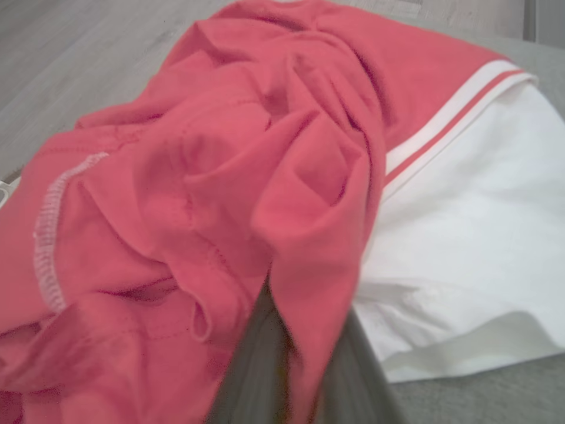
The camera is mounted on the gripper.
- What's the distance from my viewpoint to the surface at column 418, row 121 in meters?
- 0.131 m or so.
- Tell me the distance between the camera and the surface at column 531, row 228. Report lengths in meters.
- Somewhere near 0.099 m.
- Hey, which is nearer the camera, the surface at column 452, row 404 or the surface at column 399, row 72?
- The surface at column 452, row 404, by the look of it.
- What's the distance from my viewpoint to the surface at column 517, row 365 in meters?
- Roughly 0.084 m from the viewpoint.
- what depth is the surface at column 511, row 393 at
Report lengths in meters.
- Somewhere near 0.081 m.
- How far off is the surface at column 246, row 32 from whoever took this picture in meters?
- I'd say 0.191 m.
- How far do you reckon the surface at column 418, row 121 is from the surface at column 511, row 393 in meters?
- My estimate is 0.112 m.
